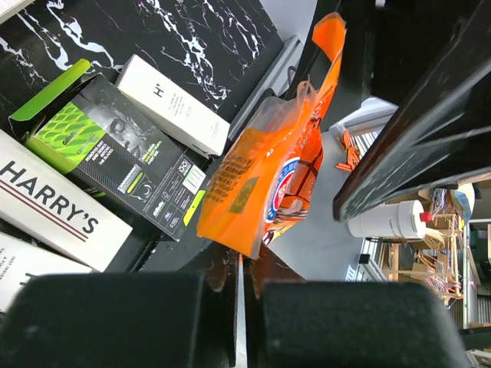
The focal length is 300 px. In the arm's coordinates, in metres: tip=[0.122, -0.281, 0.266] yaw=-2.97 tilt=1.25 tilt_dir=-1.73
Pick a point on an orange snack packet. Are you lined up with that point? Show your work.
Orange snack packet: at (246, 205)
Where the gripper would land if lowered straight down: (89, 241)
Error right in the picture ≈ -0.041 m (as if seen from straight overhead; perspective puts the point's pixel right of the landing spot)
Error up in the picture ≈ 0.000 m
Picture right, in the arm's axes = (cos(yaw), sin(yaw)) = (cos(-2.97), sin(-2.97)) = (-0.985, -0.171)
Picture up, in the arm's axes = (-sin(yaw), cos(yaw)) = (0.171, -0.985)
Move = error right * picture right + error up * picture up = -0.041 * (-0.985, -0.171) + 0.000 * (0.171, -0.985) = (0.040, 0.007) m
New position = tip + move = (0.122, -0.281) + (0.040, 0.007) = (0.162, -0.274) m
Length of the move = sqrt(0.040^2 + 0.007^2) = 0.041 m
Lined up (within 0.02 m)? 0.041 >= 0.02, so no
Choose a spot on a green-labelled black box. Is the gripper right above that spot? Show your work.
Green-labelled black box: at (87, 130)
Where the gripper would land if lowered straight down: (89, 241)
Error right in the picture ≈ -0.024 m
Error up in the picture ≈ 0.107 m
Picture right, in the arm's axes = (cos(yaw), sin(yaw)) = (cos(-2.97), sin(-2.97)) = (-0.985, -0.171)
Picture up, in the arm's axes = (-sin(yaw), cos(yaw)) = (0.171, -0.985)
Move = error right * picture right + error up * picture up = -0.024 * (-0.985, -0.171) + 0.107 * (0.171, -0.985) = (0.042, -0.101) m
New position = tip + move = (0.122, -0.281) + (0.042, -0.101) = (0.164, -0.382) m
Length of the move = sqrt(0.042^2 + (-0.101)^2) = 0.109 m
Lined up (within 0.02 m)? 0.109 >= 0.02, so no
